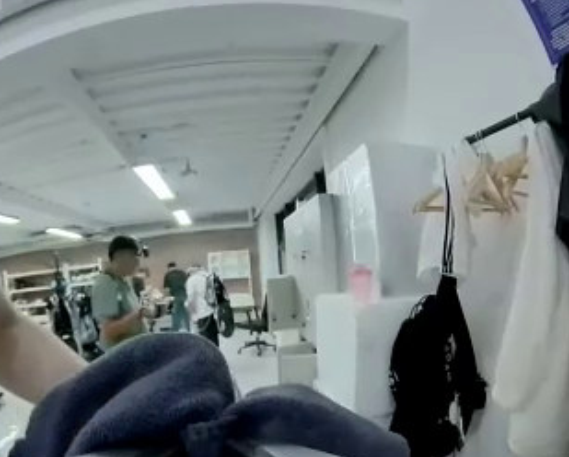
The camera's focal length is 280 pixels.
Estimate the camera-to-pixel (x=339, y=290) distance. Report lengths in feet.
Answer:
Approximately 5.1 ft.
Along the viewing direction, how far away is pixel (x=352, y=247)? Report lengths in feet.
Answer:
Approximately 4.6 ft.
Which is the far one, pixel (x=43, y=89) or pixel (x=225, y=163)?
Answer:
Pixel (x=225, y=163).
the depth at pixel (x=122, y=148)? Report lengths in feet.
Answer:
Approximately 7.8 ft.
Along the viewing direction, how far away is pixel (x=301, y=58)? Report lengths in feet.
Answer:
Approximately 6.3 ft.
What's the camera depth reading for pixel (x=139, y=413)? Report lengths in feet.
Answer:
Approximately 0.2 ft.
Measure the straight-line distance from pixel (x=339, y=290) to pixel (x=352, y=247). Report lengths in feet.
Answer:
Approximately 1.0 ft.
